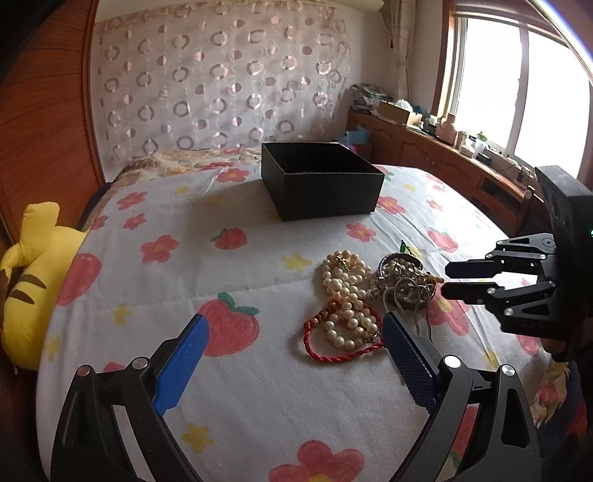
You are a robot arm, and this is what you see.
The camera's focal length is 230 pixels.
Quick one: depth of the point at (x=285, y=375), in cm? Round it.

13 cm

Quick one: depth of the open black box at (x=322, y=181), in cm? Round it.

23 cm

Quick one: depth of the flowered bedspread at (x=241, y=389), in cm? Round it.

12 cm

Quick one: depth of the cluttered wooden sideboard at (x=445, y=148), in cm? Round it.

115 cm

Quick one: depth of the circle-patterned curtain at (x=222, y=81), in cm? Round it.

145 cm

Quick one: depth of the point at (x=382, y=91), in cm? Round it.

178 cm

